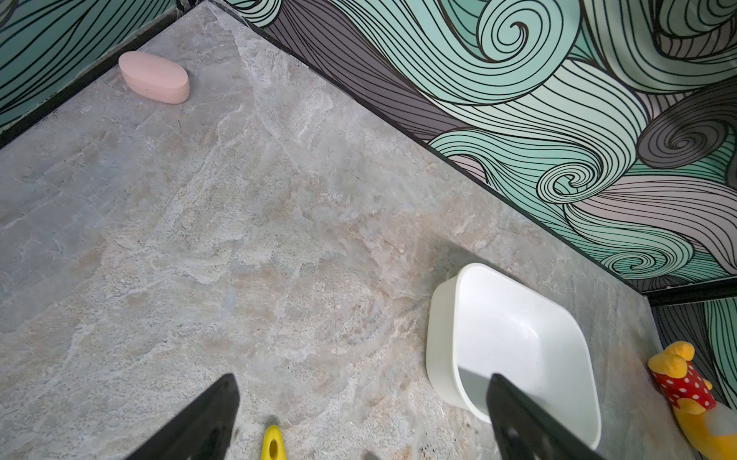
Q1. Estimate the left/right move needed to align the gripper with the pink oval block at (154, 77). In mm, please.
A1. Left 222 mm.

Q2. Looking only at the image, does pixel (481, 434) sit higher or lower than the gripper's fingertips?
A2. Lower.

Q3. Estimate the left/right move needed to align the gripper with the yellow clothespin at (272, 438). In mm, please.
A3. Left 78 mm.

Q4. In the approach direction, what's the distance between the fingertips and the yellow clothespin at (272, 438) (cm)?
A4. 6.1 cm.

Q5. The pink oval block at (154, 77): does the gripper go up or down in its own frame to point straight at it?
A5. Up.

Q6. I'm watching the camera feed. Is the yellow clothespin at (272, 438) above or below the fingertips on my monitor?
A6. Below.

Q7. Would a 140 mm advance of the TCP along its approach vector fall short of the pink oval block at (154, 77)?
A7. Yes.

